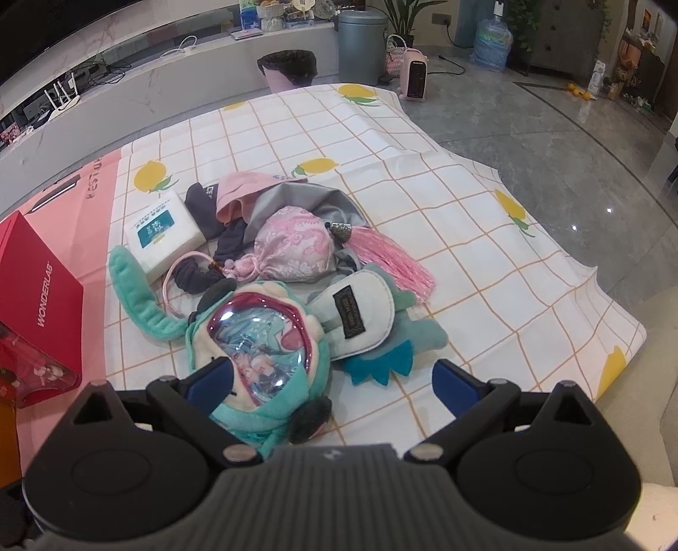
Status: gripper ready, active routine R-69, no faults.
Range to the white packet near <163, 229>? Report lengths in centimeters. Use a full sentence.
In this image, the depth of the white packet near <163, 229> is roughly 25.0 cm.
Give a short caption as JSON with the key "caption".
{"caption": "A gripper above a table with a plush bag, a pouch and bunched cloth"}
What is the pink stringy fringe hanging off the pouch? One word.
Tassel
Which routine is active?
Routine R-69
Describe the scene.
A gripper with two dark jaws reaches over a table covered in a white checked cloth with a yellow fruit print. On it are a teal plush bag with a clear window, a pink patterned pouch, a white packet and some bunched cloth, with a red box at the left. Behind the table are a shiny grey floor, bins and a potted plant.
